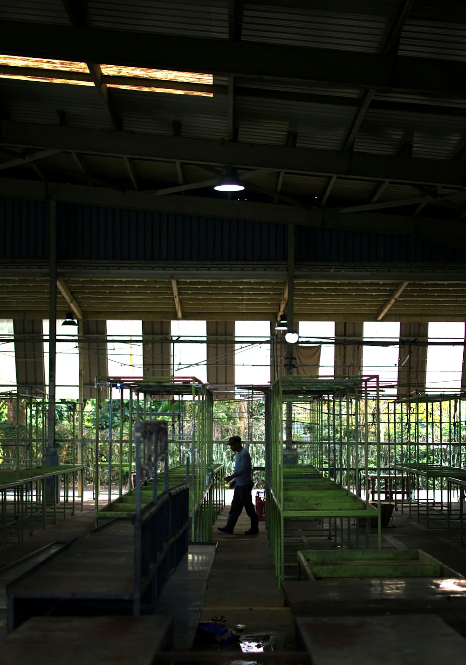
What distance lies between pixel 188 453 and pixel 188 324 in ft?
48.5

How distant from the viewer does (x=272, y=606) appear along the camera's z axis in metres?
9.02

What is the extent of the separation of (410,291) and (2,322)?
42.3 feet

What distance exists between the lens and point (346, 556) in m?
7.10

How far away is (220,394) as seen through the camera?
25047 millimetres

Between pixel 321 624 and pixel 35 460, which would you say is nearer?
pixel 321 624

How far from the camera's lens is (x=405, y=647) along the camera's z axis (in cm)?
340

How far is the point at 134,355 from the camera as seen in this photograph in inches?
935

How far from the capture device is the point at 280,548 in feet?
33.7

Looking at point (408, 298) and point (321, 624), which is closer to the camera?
point (321, 624)

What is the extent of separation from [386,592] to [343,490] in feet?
21.7

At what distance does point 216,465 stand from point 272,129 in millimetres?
8015

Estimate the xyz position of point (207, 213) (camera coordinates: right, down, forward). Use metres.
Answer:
(-0.64, -2.98, 18.78)

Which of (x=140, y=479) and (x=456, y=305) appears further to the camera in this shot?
(x=456, y=305)

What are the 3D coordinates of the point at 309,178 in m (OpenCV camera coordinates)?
(1.76, -3.53, 17.20)

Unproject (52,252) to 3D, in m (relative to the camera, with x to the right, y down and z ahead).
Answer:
(-4.54, -2.02, 18.91)

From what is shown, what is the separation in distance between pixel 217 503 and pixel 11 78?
1105cm

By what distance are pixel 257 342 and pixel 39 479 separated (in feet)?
29.1

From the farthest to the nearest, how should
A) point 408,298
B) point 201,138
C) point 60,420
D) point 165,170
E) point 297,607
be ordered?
point 60,420 → point 408,298 → point 165,170 → point 201,138 → point 297,607

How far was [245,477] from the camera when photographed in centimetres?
1489

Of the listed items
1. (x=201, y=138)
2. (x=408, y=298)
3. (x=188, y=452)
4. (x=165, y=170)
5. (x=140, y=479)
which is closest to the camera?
(x=140, y=479)

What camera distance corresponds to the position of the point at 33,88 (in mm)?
13938

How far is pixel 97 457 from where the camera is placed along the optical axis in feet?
36.1
